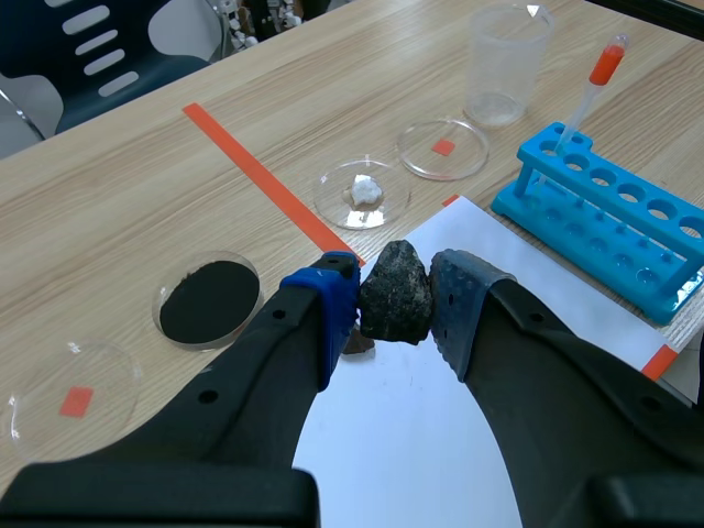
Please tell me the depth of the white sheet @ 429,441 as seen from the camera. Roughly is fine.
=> The white sheet @ 429,441 sits 28 centimeters from the camera.
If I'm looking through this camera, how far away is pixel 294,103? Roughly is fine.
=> From the lens, pixel 294,103 is about 50 centimeters away.
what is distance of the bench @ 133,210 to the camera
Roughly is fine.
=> The camera is separated from the bench @ 133,210 by 42 centimeters.
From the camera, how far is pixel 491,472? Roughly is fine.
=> From the viewpoint of this photo, pixel 491,472 is 27 centimeters away.
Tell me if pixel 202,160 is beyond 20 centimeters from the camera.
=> yes
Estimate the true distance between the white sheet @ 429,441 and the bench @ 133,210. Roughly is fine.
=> The vector from the white sheet @ 429,441 to the bench @ 133,210 has a length of 34 centimeters.
